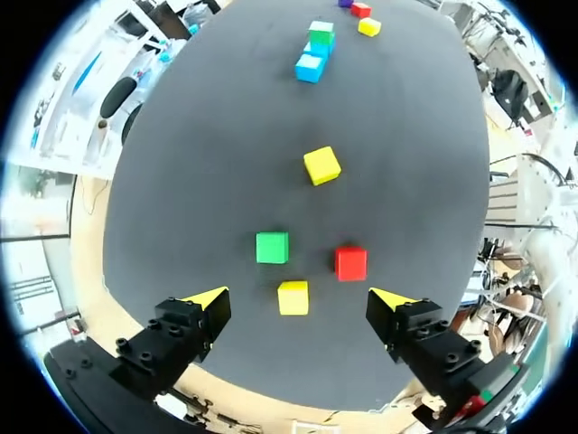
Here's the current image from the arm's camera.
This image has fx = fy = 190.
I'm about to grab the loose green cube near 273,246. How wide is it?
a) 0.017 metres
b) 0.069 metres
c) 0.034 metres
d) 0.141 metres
c
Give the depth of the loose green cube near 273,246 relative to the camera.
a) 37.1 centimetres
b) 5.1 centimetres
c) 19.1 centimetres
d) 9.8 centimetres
c
